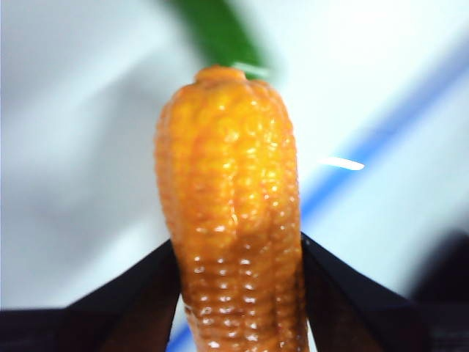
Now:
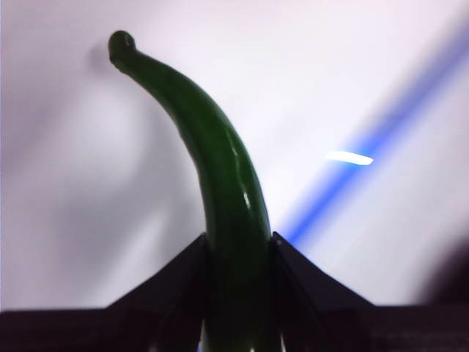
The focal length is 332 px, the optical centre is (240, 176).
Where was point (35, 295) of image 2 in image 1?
[104, 212]
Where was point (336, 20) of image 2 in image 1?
[424, 18]
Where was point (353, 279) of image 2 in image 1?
[388, 267]
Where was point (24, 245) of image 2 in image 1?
[108, 158]
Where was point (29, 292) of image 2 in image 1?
[100, 208]
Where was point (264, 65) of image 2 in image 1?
[358, 40]
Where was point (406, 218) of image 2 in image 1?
[442, 219]
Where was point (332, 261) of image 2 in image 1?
[373, 245]
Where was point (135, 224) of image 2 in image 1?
hidden
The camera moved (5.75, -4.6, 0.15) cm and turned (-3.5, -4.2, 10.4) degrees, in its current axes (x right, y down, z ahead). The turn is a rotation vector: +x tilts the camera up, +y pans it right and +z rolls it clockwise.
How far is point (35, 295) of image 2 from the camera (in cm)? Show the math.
Same point in image 1: (104, 212)
Lens distortion: small
With the camera's turn undone = (104, 212) rotated by (3.5, 4.2, -10.4) degrees = (139, 212)
Disparity in x = 139 - 35 = 104 px
Pixels from centre = 139 - 240 = -101 px
Depth = (focal length · move right - pixels from centre · move ahead) / disparity = (332 · 5.75 - (-101) · 0.15) / 104 = (1909 - (-15.15)) / 104 = 1924.15 / 104 = 18.5 cm
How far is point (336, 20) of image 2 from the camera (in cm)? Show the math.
Same point in image 1: (424, 18)
Lens distortion: small
With the camera's turn undone = (424, 18) rotated by (3.5, 4.2, -10.4) degrees = (428, -51)
Disparity in x = 428 - 336 = 92 px
Pixels from centre = 428 - 240 = 188 px
Depth = (focal length · move right - pixels from centre · move ahead) / disparity = (332 · 5.75 - 188 · 0.15) / 92 = (1909 - 28.2) / 92 = 1880.8 / 92 = 20.4 cm
